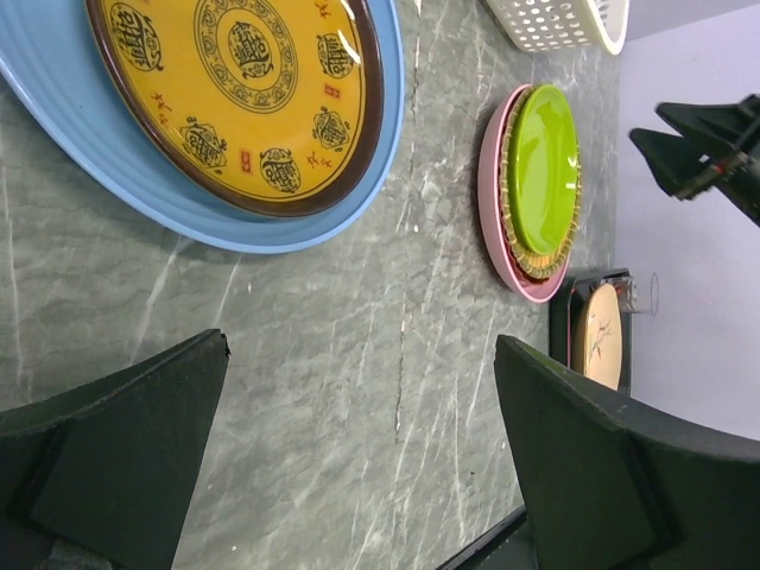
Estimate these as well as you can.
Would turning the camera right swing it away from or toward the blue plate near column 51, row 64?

away from

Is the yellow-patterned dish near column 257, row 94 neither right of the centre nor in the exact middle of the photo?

yes

